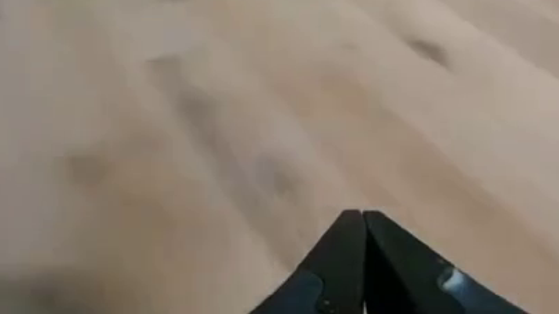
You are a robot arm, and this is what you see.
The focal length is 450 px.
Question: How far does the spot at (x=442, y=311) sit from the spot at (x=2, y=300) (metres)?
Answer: 0.172 metres.

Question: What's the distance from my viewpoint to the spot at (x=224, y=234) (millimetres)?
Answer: 182 millimetres.

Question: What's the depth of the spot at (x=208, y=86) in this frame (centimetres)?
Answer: 24.2 centimetres.

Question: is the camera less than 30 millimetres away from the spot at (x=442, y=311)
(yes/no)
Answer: No.

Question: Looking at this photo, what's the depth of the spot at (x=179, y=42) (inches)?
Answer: 10.7 inches.

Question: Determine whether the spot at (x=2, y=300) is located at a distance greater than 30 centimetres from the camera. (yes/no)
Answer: No.

